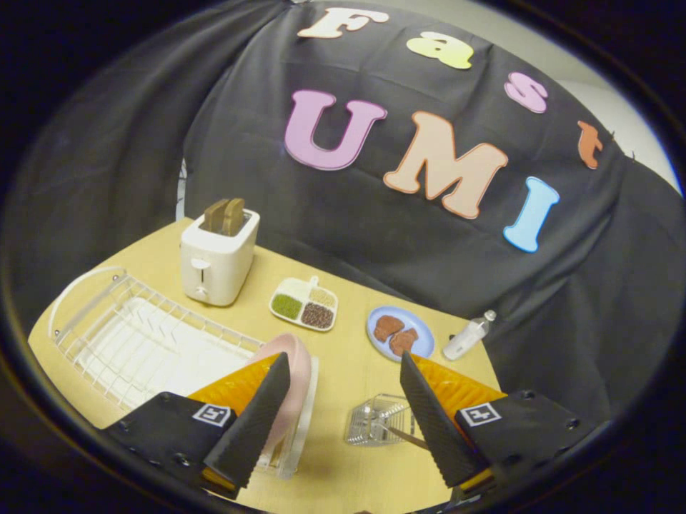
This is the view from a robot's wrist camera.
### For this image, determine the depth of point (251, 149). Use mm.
About 660 millimeters.

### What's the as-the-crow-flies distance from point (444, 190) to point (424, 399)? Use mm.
It's about 718 millimeters.

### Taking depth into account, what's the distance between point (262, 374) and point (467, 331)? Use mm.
Best guess: 543 millimeters.

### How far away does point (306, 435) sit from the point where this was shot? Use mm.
Depth: 271 millimeters.

